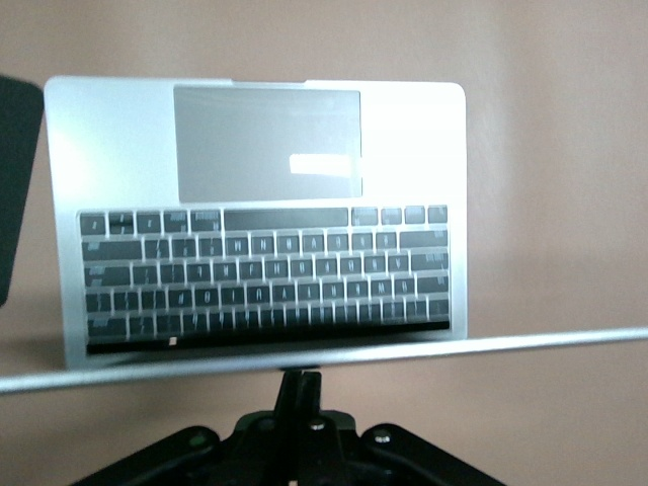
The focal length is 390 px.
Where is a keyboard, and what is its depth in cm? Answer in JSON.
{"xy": [221, 275], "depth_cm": 28.8}
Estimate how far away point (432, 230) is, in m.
0.309
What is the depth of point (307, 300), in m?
0.298
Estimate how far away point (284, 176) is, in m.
0.291
